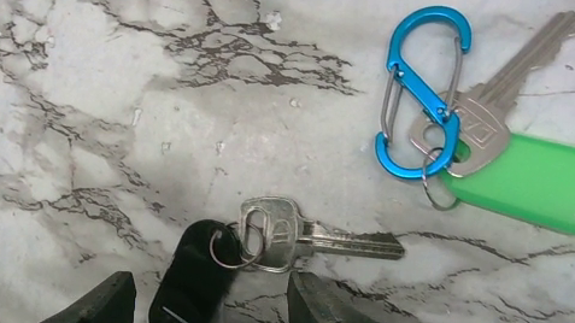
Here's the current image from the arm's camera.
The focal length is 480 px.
Q: Let me know if the silver key at pixel (293, 238) or the blue metal carabiner is nearer to the fingertips.
A: The silver key is the closer one.
Q: Measure the gap from the fingertips to the green tag.
A: Estimated at 4.0 inches.
